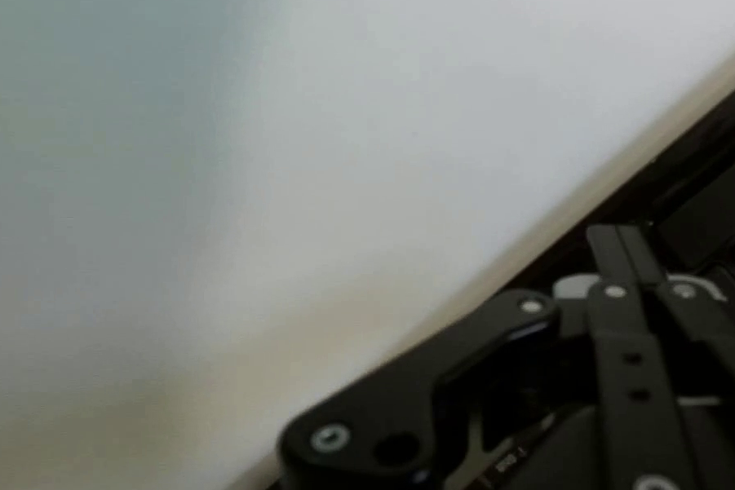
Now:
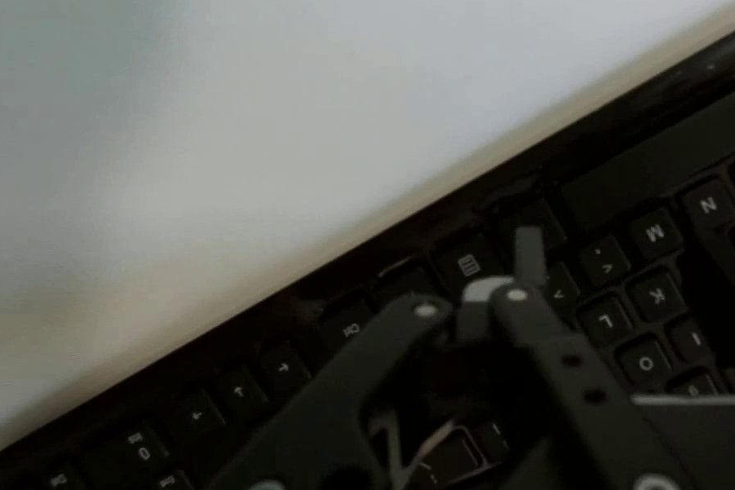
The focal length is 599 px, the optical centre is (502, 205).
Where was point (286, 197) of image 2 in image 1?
[374, 291]
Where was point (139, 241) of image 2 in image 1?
[234, 365]
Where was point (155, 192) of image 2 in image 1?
[242, 313]
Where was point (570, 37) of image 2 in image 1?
[634, 74]
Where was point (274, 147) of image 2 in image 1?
[354, 244]
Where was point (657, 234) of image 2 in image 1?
out of view
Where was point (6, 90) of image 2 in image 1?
[79, 241]
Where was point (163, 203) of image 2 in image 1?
[252, 322]
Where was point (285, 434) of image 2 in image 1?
on the gripper
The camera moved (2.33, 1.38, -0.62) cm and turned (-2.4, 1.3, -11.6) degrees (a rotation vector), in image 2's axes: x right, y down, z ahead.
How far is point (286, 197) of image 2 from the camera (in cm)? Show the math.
Match in image 1: (374, 291)
Lens distortion: small
Without the rotation = (374, 291) rotated by (2.4, -1.3, 11.6) degrees = (348, 237)
Parallax in x = 348 - 286 = 62 px
Pixels from centre = 348 - 502 = -154 px
Depth = (focal length * move right - pixels from centre * move ahead) / parallax = (599 * 2.33 - (-154) * (-0.62)) / 62 = (1395.67 - 95.48) / 62 = 1300.19 / 62 = 21.0 cm
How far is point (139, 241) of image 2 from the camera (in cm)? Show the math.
Match in image 1: (234, 365)
Lens distortion: small
Without the rotation = (234, 365) rotated by (2.4, -1.3, 11.6) degrees = (196, 282)
Parallax in x = 196 - 139 = 57 px
Pixels from centre = 196 - 502 = -306 px
Depth = (focal length * move right - pixels from centre * move ahead) / parallax = (599 * 2.33 - (-306) * (-0.62)) / 57 = (1395.67 - 189.72) / 57 = 1205.95 / 57 = 21.2 cm
